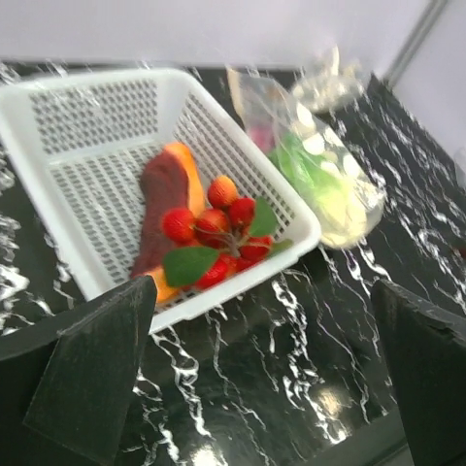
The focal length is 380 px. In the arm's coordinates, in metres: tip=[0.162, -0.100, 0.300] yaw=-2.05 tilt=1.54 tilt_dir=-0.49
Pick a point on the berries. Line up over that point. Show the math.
Berries: at (214, 219)
Where the gripper would land: (175, 432)
Offset right in the picture ≈ 0.000 m
Offset up in the picture ≈ 0.191 m
Picture right, in the arm's axes = (cos(yaw), sin(yaw)) = (cos(-2.05), sin(-2.05)) = (-0.461, -0.887)
Picture up, in the arm's axes = (-sin(yaw), cos(yaw)) = (0.887, -0.461)
Move = offset right * picture right + offset up * picture up = 0.000 * (-0.461, -0.887) + 0.191 * (0.887, -0.461) = (0.169, -0.088) m
New position = tip + move = (0.162, -0.100) + (0.169, -0.088) = (0.331, -0.188) m
Length of the move = sqrt(0.169^2 + (-0.088)^2) = 0.191 m
Lined up already (within 0.02 m)? 0.191 >= 0.02, so no
